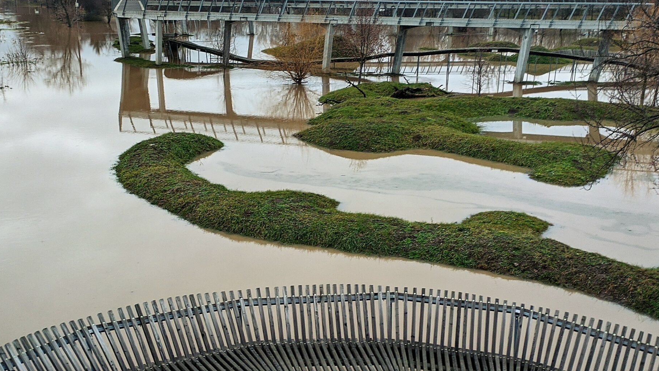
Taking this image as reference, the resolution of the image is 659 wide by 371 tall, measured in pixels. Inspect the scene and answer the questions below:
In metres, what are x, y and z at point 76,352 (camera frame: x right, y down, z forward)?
(-2.73, 1.80, 7.05)

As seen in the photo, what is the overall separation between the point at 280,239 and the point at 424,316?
5.38 metres

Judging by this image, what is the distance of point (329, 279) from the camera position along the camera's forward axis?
483 inches

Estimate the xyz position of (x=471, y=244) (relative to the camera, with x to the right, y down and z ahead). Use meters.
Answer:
(2.86, 1.18, 13.54)

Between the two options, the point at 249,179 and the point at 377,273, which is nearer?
the point at 377,273

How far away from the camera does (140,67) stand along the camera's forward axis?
38.8m

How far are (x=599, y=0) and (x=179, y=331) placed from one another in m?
58.8

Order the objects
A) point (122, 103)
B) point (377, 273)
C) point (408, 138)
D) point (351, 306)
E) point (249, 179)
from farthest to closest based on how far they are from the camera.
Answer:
1. point (122, 103)
2. point (408, 138)
3. point (249, 179)
4. point (377, 273)
5. point (351, 306)

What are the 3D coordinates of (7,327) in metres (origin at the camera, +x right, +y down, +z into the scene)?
(-5.00, 2.19, 10.07)

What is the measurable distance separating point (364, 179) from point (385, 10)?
2148 centimetres

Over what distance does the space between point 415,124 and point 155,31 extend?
23.7 metres

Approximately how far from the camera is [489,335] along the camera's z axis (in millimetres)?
9318

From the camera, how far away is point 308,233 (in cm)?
1409

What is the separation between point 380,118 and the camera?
982 inches

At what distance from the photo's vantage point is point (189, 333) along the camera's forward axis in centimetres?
783

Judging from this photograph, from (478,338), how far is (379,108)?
1919 centimetres

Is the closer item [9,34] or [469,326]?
[469,326]

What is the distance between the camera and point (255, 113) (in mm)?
27579

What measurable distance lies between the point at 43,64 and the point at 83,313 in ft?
102

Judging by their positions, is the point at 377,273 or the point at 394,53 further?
the point at 394,53

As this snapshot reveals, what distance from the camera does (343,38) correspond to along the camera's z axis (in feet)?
149

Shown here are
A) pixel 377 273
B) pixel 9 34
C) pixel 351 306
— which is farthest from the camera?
pixel 9 34

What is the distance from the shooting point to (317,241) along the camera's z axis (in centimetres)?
1394
